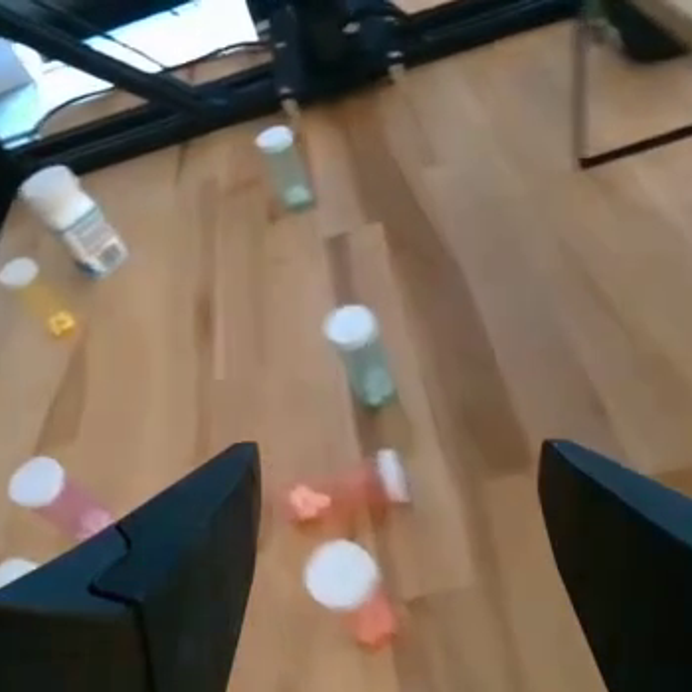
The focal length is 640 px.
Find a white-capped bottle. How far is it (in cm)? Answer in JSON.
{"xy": [52, 194], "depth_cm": 47.9}
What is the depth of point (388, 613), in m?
0.291
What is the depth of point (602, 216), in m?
0.423
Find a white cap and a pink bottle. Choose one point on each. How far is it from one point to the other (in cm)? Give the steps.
White cap: at (343, 572), depth ≈ 24.9 cm
Pink bottle: at (44, 491), depth ≈ 31.5 cm
Offset across the image ≈ 14.9 cm
Depth offset = 31.5 - 24.9 = 6.6 cm
Straight-line distance = sqrt(offset across the image^2 + depth offset^2) = sqrt(14.9^2 + 6.6^2) = 16.3 cm
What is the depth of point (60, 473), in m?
0.321
